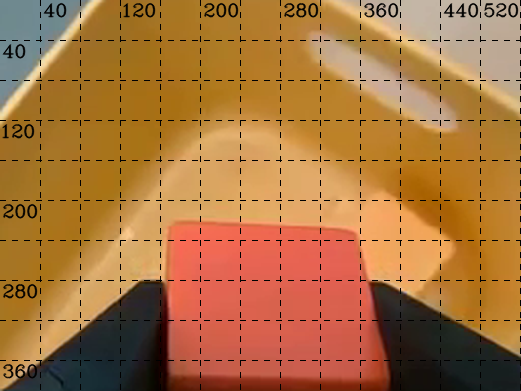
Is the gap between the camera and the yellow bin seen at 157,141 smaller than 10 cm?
No.
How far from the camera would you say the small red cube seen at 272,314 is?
About 9.3 cm.
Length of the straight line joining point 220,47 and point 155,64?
About 2.1 cm.
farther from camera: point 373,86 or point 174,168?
Point 174,168.
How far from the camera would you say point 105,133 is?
About 20.3 cm.
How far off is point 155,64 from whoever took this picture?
About 20.3 cm.
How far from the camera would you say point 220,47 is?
About 20.5 cm.
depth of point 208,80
About 22.1 cm.
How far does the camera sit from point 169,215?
About 23.4 cm.
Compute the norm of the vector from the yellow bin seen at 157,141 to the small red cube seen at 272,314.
About 14.7 cm.
